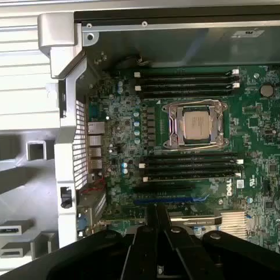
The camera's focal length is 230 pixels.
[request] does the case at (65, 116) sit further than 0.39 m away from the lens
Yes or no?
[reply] No.
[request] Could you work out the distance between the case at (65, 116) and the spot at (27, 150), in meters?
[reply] About 0.149 m.
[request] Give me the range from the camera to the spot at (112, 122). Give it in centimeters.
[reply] About 35.8 cm.
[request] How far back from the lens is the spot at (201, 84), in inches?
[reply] About 14.0 in.
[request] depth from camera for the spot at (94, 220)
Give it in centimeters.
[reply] About 26.2 cm.
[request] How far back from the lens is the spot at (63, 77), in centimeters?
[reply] About 22.3 cm.
